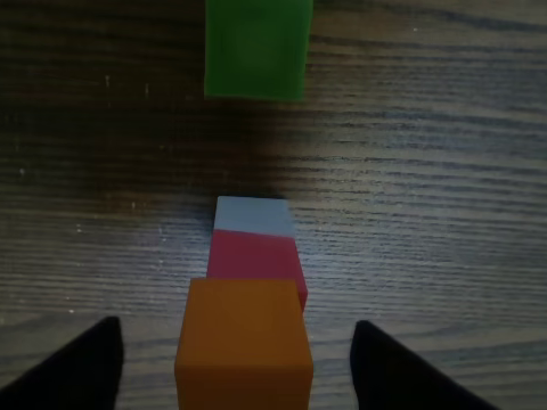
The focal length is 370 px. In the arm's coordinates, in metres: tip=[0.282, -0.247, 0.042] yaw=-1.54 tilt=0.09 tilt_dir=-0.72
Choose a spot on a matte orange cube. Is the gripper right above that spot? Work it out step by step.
Matte orange cube: at (244, 366)
Where the gripper would land: (233, 243)
Error right in the picture ≈ 0.002 m
Error up in the picture ≈ 0.016 m, after correcting for the viewing angle (in raw pixels, the point is below the landing spot)
Picture right, in the arm's axes = (cos(yaw), sin(yaw)) = (cos(-1.54), sin(-1.54)) = (0.031, -1.000)
Picture up, in the arm's axes = (-sin(yaw), cos(yaw)) = (1.000, 0.031)
Move = error right × picture right + error up × picture up = 0.002 × (0.031, -1.000) + 0.016 × (1.000, 0.031) = (0.016, -0.002) m
New position = tip + move = (0.282, -0.247) + (0.016, -0.002) = (0.298, -0.249) m
Distance to move = √(0.016² + (-0.002)²) = 0.016 m
Lined up (within 0.02 m)? 0.016 < 0.02, so yes
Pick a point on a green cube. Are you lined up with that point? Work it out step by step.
Green cube: at (256, 34)
Where the gripper would land: (233, 243)
Error right in the picture ≈ 0.007 m
Error up in the picture ≈ 0.074 m
Picture right, in the arm's axes = (cos(yaw), sin(yaw)) = (cos(-1.54), sin(-1.54)) = (0.031, -1.000)
Picture up, in the arm's axes = (-sin(yaw), cos(yaw)) = (1.000, 0.031)
Move = error right × picture right + error up × picture up = 0.007 × (0.031, -1.000) + 0.074 × (1.000, 0.031) = (0.074, -0.005) m
New position = tip + move = (0.282, -0.247) + (0.074, -0.005) = (0.356, -0.252) m
Distance to move = √(0.074² + (-0.005)²) = 0.074 m
Lined up (within 0.02 m)? 0.074 ≥ 0.02, so no
